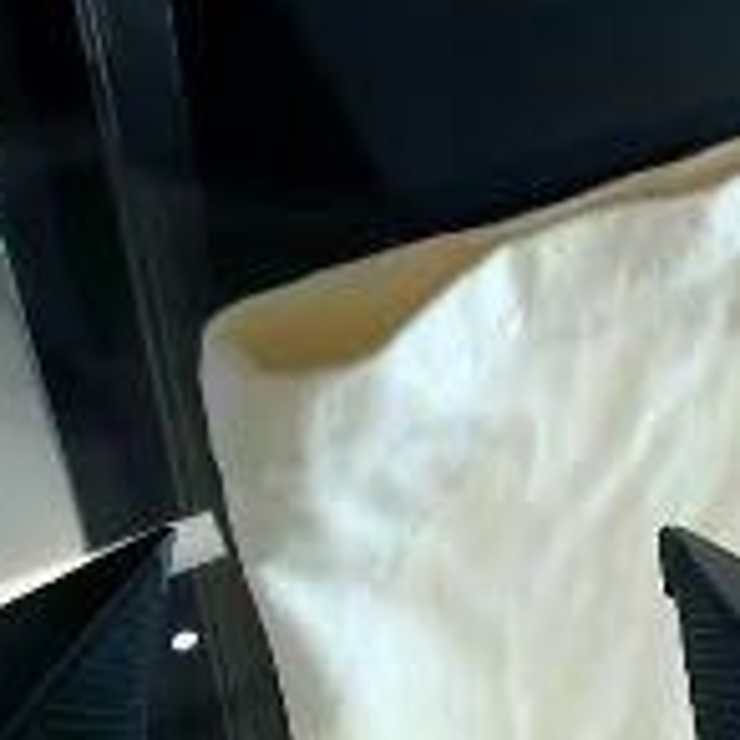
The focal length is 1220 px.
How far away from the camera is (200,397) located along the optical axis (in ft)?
0.593

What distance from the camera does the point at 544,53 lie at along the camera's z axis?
0.174 m

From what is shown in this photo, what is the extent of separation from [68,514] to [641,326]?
0.101m

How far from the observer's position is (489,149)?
0.179 m

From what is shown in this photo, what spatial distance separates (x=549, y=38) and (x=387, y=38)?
26mm

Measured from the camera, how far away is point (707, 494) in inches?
9.49

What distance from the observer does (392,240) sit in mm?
182

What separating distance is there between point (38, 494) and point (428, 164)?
0.242 ft

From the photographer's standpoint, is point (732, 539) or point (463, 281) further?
point (732, 539)

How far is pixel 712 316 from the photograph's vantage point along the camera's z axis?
218 millimetres

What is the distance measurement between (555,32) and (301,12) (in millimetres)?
40

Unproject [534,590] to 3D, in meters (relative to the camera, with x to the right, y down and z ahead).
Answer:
(0.032, 0.042, 0.234)

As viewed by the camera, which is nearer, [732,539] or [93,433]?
[93,433]

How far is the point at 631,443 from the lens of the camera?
8.78 inches

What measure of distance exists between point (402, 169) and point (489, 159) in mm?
14

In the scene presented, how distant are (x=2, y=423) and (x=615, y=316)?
0.102m

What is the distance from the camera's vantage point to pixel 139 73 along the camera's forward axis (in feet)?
0.490

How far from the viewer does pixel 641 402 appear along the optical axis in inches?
8.63

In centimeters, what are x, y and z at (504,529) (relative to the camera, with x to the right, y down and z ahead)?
(2.5, 2.9, 22.3)

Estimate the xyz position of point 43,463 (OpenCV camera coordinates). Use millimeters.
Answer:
(-46, 13, 175)
